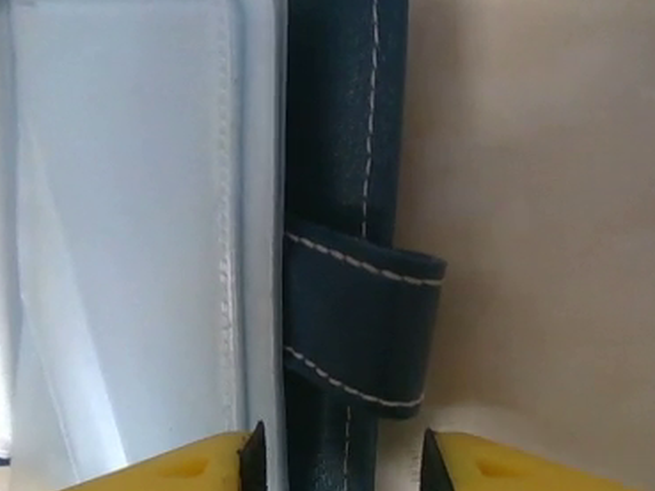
the surface at column 609, row 302 camera range = 99 millimetres
estimated 3D distance, the surface at column 561, row 440 to the surface at column 70, row 57 = 99 millimetres
the surface at column 597, row 270 depth value = 99 millimetres
viewer distance to the surface at column 244, row 277 = 108 millimetres
the surface at column 426, row 328 depth from viewpoint = 98 millimetres
